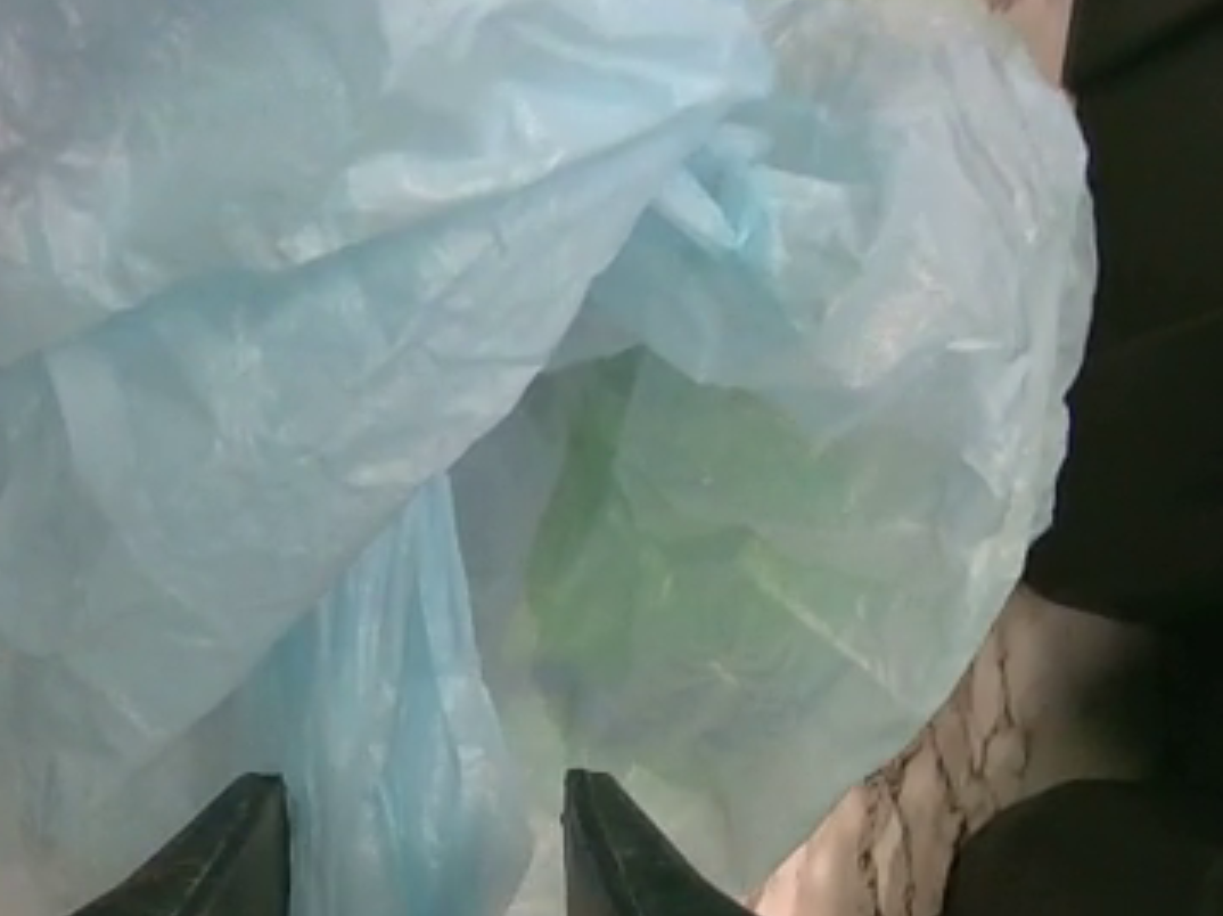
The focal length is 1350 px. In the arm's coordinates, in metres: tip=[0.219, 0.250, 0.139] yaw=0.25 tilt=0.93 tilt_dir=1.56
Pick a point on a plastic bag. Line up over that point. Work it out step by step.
Plastic bag: pixel (138, 176)
Going straight down, the gripper lands at: (422, 806)
Gap right in the image ≈ -0.034 m
Gap up in the image ≈ 0.056 m
Image right, in the arm's axes = (cos(yaw), sin(yaw)) = (cos(0.25), sin(0.25)) = (0.969, 0.247)
Image up, in the arm's axes = (-sin(yaw), cos(yaw)) = (-0.247, 0.969)
Move = gap right × image right + gap up × image up = -0.034 × (0.969, 0.247) + 0.056 × (-0.247, 0.969) = (-0.047, 0.046) m
New position = tip + move = (0.219, 0.250) + (-0.047, 0.046) = (0.172, 0.296) m
Distance to move = √((-0.047)² + 0.046²) = 0.066 m
Lined up already (within 0.02 m)? 0.066 ≥ 0.02, so no
